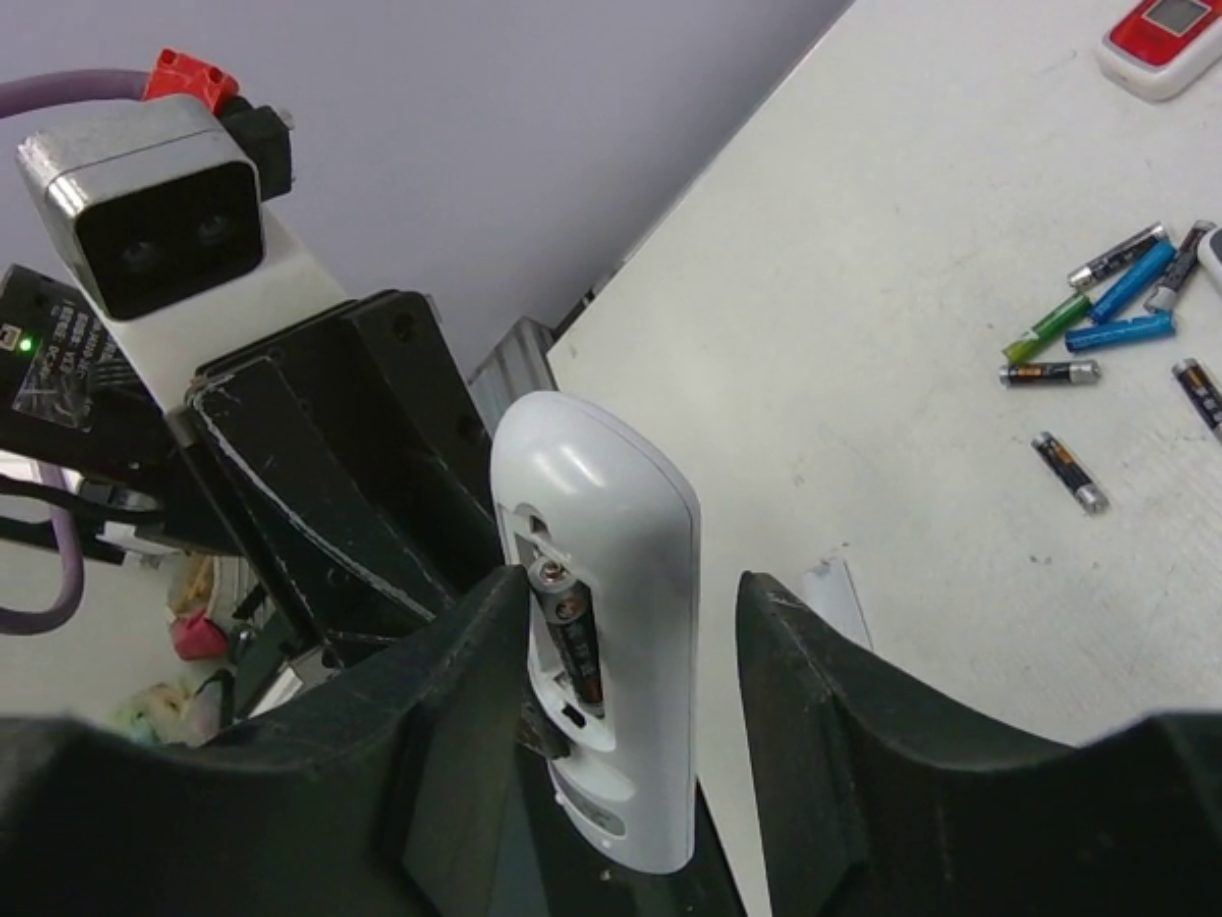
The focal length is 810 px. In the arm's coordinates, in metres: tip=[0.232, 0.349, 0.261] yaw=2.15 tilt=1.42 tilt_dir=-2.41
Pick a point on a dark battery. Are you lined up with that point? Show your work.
Dark battery: pixel (563, 596)
Spot straight below the gripper: (631, 587)
Gap right in the image ≈ -0.006 m
Gap up in the image ≈ -0.003 m
Image right, in the arm's axes = (cos(yaw), sin(yaw)) = (cos(2.15), sin(2.15)) = (-0.547, 0.837)
Image up, in the arm's axes = (-sin(yaw), cos(yaw)) = (-0.837, -0.547)
Move = gap right * image right + gap up * image up = -0.006 * (-0.547, 0.837) + (-0.003) * (-0.837, -0.547) = (0.006, -0.003) m
Target = tip + move = (0.232, 0.349) + (0.006, -0.003) = (0.238, 0.346) m
Distance to move = sqrt(0.006^2 + (-0.003)^2) = 0.007 m
Lined up (within 0.02 m)? 0.007 < 0.02, so yes
